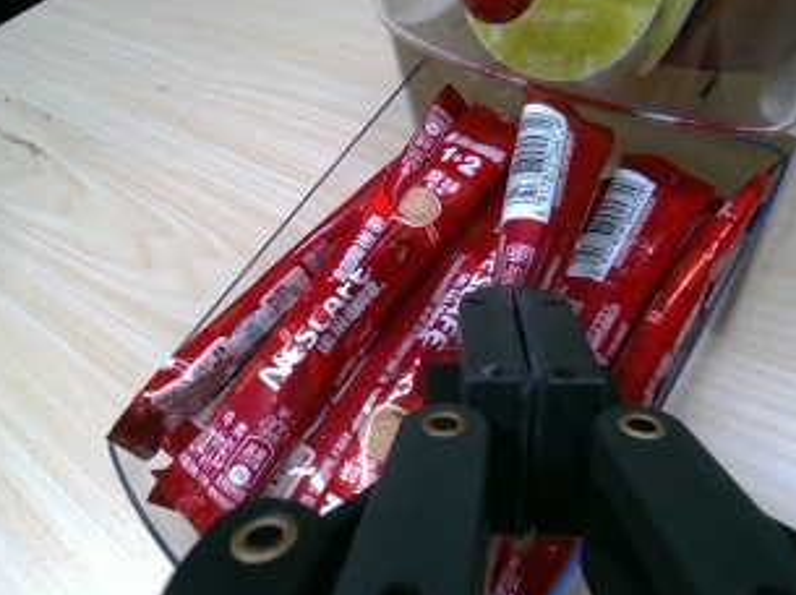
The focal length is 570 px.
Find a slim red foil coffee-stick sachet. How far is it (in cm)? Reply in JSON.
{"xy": [293, 374], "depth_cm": 14.5}
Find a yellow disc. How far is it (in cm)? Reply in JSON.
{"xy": [578, 30], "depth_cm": 13.2}
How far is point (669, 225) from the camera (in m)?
0.145
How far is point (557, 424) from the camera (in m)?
0.076
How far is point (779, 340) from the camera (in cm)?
20.6
